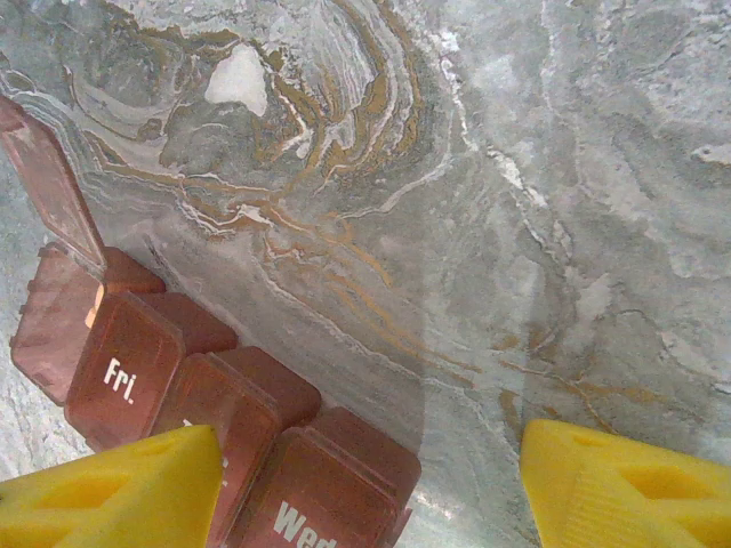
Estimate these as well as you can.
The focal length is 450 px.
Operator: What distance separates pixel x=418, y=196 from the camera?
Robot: 10.4 centimeters
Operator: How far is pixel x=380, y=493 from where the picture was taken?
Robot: 8.5 centimeters
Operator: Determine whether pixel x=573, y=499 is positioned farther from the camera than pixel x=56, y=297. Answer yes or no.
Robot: No
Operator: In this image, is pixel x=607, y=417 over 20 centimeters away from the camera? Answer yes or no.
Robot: No
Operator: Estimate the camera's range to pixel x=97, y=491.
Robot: 7.2 centimeters
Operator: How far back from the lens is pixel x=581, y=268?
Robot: 9.1 centimeters
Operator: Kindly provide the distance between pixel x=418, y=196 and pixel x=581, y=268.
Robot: 3.8 centimeters
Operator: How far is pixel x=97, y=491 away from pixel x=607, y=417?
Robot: 9.4 centimeters
